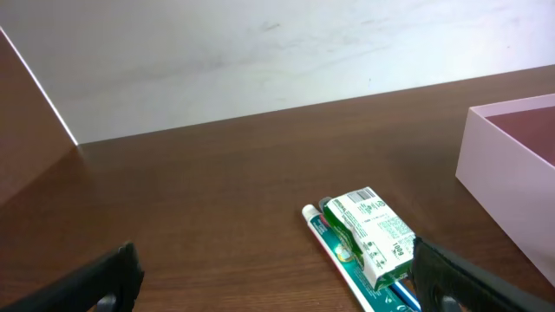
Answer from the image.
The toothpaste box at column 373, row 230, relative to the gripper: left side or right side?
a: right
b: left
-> a
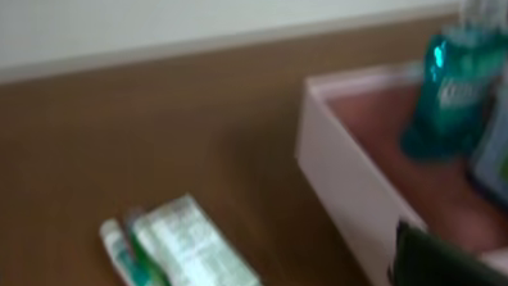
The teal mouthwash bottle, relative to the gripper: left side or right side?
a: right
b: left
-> a
